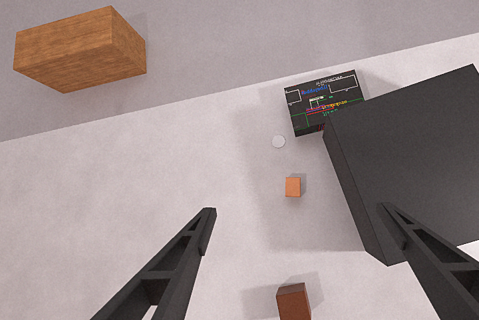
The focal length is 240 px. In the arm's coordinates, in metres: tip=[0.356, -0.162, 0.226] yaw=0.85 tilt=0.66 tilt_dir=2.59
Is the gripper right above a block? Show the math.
Block: at (293, 187)
Where the gripper would land if lowered vertically: (303, 210)
Gap right in the picture ≈ -0.014 m
Gap up in the picture ≈ 0.032 m
Picture right, in the arm's axes = (cos(yaw), sin(yaw)) = (cos(0.85), sin(0.85)) = (0.660, 0.751)
Picture up, in the arm's axes = (-sin(yaw), cos(yaw)) = (-0.751, 0.660)
Move = gap right × picture right + gap up × picture up = -0.014 × (0.660, 0.751) + 0.032 × (-0.751, 0.660) = (-0.033, 0.011) m
New position = tip + move = (0.356, -0.162) + (-0.033, 0.011) = (0.323, -0.151) m
Length of the move = √((-0.033)² + 0.011²) = 0.035 m
Lined up (within 0.02 m)? 0.035 ≥ 0.02, so no
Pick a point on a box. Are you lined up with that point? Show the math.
Box: at (434, 163)
Where the gripper would land if lowered vertically: (303, 210)
Gap right in the picture ≈ 0.141 m
Gap up in the picture ≈ 0.043 m
Picture right, in the arm's axes = (cos(yaw), sin(yaw)) = (cos(0.85), sin(0.85)) = (0.660, 0.751)
Picture up, in the arm's axes = (-sin(yaw), cos(yaw)) = (-0.751, 0.660)
Move = gap right × picture right + gap up × picture up = 0.141 × (0.660, 0.751) + 0.043 × (-0.751, 0.660) = (0.061, 0.134) m
New position = tip + move = (0.356, -0.162) + (0.061, 0.134) = (0.417, -0.028) m
Length of the move = √(0.061² + 0.134²) = 0.147 m
Lined up (within 0.02 m)? 0.147 ≥ 0.02, so no
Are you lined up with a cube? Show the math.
Cube: at (293, 303)
Where the gripper would land if lowered vertically: (303, 210)
Gap right in the picture ≈ -0.018 m
Gap up in the picture ≈ -0.112 m
Picture right, in the arm's axes = (cos(yaw), sin(yaw)) = (cos(0.85), sin(0.85)) = (0.660, 0.751)
Picture up, in the arm's axes = (-sin(yaw), cos(yaw)) = (-0.751, 0.660)
Move = gap right × picture right + gap up × picture up = -0.018 × (0.660, 0.751) + (-0.112) × (-0.751, 0.660) = (0.072, -0.087) m
New position = tip + move = (0.356, -0.162) + (0.072, -0.087) = (0.428, -0.249) m
Length of the move = √(0.072² + (-0.087)²) = 0.113 m
Lined up (within 0.02 m)? 0.113 ≥ 0.02, so no
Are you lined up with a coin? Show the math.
Coin: at (278, 141)
Where the gripper would land if lowered vertically: (303, 210)
Gap right in the picture ≈ -0.034 m
Gap up in the picture ≈ 0.106 m
Picture right, in the arm's axes = (cos(yaw), sin(yaw)) = (cos(0.85), sin(0.85)) = (0.660, 0.751)
Picture up, in the arm's axes = (-sin(yaw), cos(yaw)) = (-0.751, 0.660)
Move = gap right × picture right + gap up × picture up = -0.034 × (0.660, 0.751) + 0.106 × (-0.751, 0.660) = (-0.102, 0.044) m
New position = tip + move = (0.356, -0.162) + (-0.102, 0.044) = (0.254, -0.118) m
Length of the move = √((-0.102)² + 0.044²) = 0.111 m
Lined up (within 0.02 m)? 0.111 ≥ 0.02, so no
